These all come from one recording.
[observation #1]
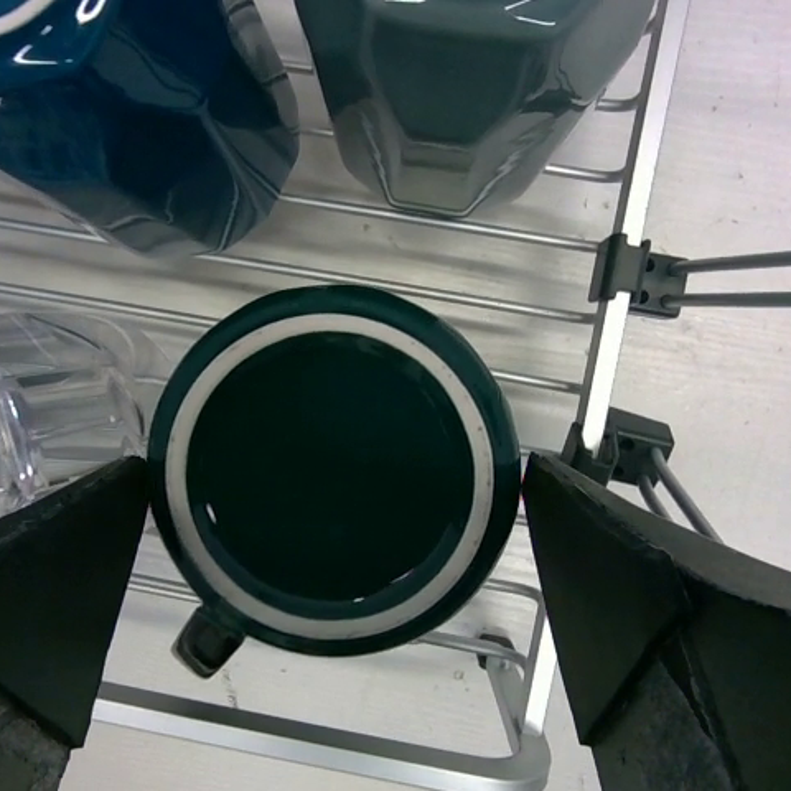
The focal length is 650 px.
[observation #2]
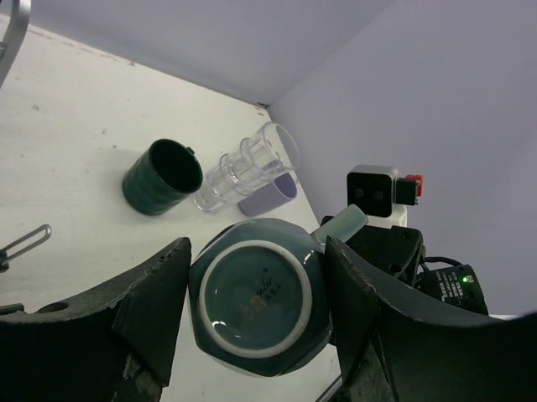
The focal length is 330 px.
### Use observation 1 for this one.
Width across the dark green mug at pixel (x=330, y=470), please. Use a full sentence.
To fit around the dark green mug at pixel (x=330, y=470), the fingers should spread 8.0 cm.

